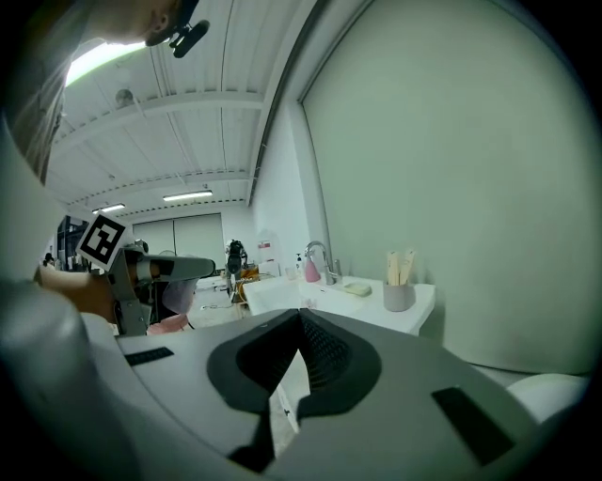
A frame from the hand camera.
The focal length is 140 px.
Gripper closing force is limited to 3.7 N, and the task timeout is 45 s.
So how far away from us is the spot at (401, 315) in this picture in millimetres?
about 355 millimeters
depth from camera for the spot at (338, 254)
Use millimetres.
about 1047 millimeters
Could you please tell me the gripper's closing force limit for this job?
3.7 N
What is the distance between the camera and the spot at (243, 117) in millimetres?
about 1661 millimeters
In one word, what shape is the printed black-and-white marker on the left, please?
Square
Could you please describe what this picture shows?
A wide-angle view from a gripper shows a white sink with a curved faucet, a pink bottle and a grey cup of light-coloured sticks, with another gripper-like device bearing a square marker on the left.
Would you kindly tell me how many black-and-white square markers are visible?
There is one black-and-white square marker.
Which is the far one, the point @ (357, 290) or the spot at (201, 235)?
the spot at (201, 235)
